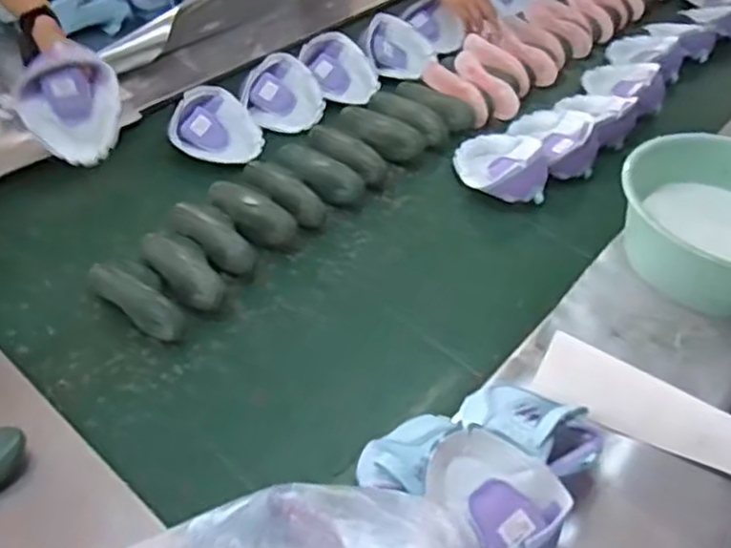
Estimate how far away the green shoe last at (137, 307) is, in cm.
91.1
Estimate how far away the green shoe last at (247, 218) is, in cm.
105.7
